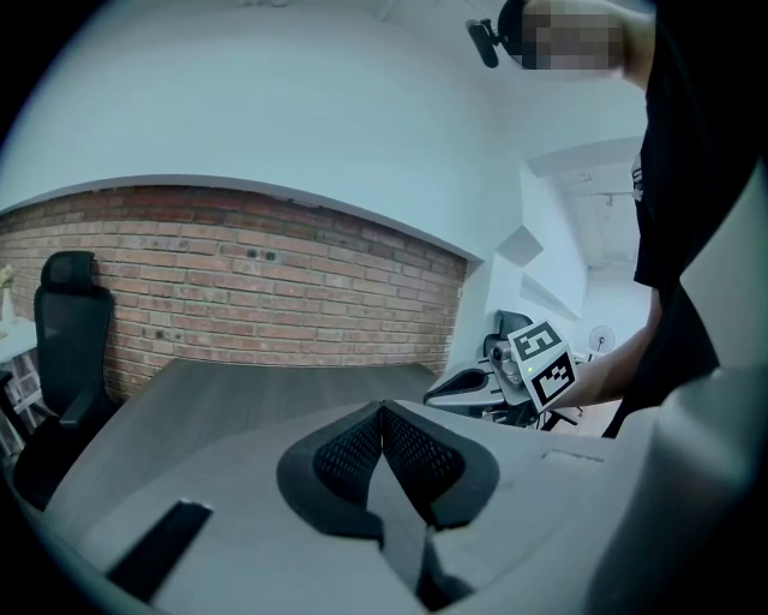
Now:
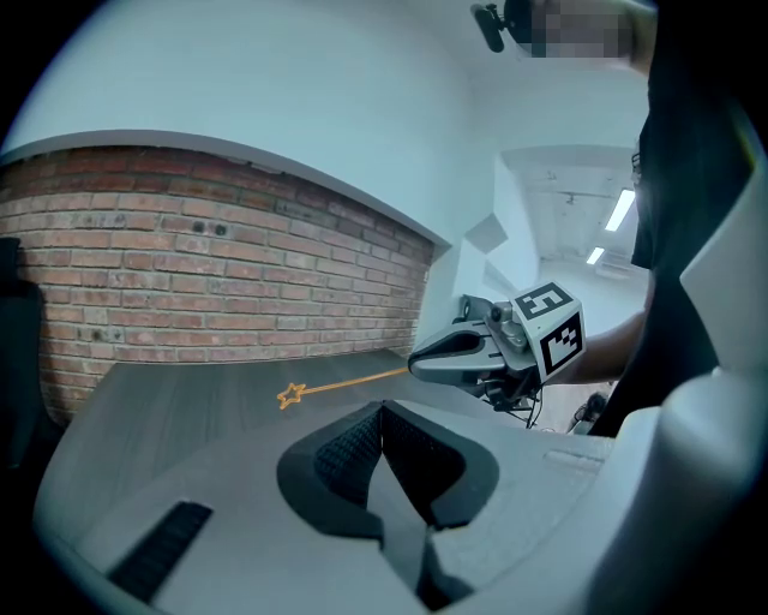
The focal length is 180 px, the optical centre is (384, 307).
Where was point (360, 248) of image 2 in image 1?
[392, 268]
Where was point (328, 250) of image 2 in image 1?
[362, 271]
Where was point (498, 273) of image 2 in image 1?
[538, 285]
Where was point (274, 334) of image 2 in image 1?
[314, 344]
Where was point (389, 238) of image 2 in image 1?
[420, 257]
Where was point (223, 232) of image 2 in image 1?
[272, 258]
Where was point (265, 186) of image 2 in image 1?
[306, 219]
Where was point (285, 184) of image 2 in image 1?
[322, 216]
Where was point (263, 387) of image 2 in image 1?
[300, 389]
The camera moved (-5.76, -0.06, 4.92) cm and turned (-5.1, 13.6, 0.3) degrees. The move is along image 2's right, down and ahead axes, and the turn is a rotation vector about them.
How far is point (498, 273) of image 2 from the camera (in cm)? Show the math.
Same point in image 1: (538, 285)
Lens distortion: too large to triangulate
Estimated depth ~ 160.5 cm
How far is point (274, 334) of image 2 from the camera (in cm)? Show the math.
Same point in image 1: (314, 344)
Lens distortion: too large to triangulate
Estimated depth ~ 59.0 cm
